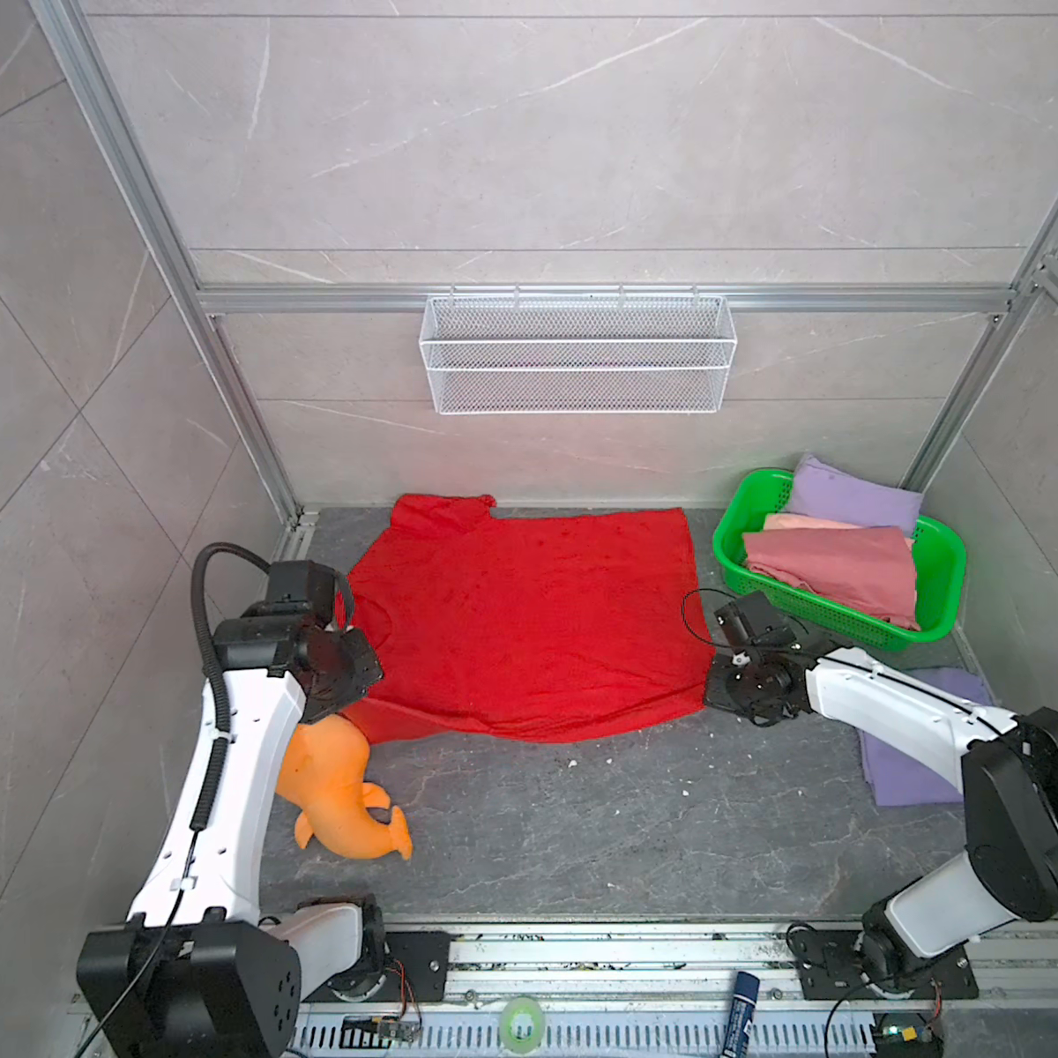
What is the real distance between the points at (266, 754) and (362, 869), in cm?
42.9
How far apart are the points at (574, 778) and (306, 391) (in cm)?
75.8
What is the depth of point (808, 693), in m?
0.642
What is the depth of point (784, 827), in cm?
85.8
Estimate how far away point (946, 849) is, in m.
0.836
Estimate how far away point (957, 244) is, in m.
0.896
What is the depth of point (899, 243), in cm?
89.1
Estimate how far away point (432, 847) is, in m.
0.839
